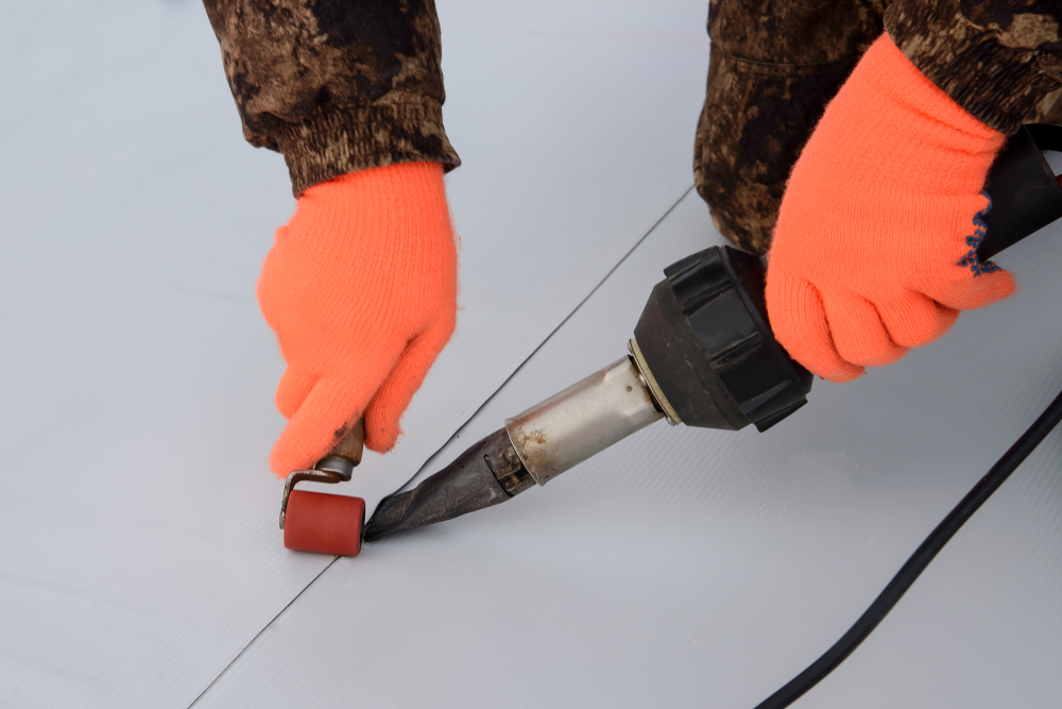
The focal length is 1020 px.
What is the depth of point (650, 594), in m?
0.54
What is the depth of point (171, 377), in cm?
65.8
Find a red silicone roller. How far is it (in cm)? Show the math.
Location: (324, 523)
Edge pixels: (285, 520), (362, 526)
Size in the image = sqrt((362 - 285)^2 + (526 - 520)^2) = 77 px
Real size ≈ 4.1 cm
Depth = focal length * real size / size in the image = 1020 * 4.1 / 77 = 54.3 cm
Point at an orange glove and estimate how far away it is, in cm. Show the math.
Location: (881, 223)
Edge pixels: (840, 380), (920, 73)
Size in the image = sqrt((920 - 840)^2 + (380 - 73)^2) = 317 px
Real size ≈ 14.2 cm
Depth = focal length * real size / size in the image = 1020 * 14.2 / 317 = 45.7 cm
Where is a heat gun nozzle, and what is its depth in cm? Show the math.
Location: (455, 488)
Edge pixels: (365, 533), (518, 458)
Size in the image = sqrt((518 - 365)^2 + (533 - 458)^2) = 170 px
Real size ≈ 8.9 cm
Depth = focal length * real size / size in the image = 1020 * 8.9 / 170 = 53.4 cm
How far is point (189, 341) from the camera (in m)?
0.68
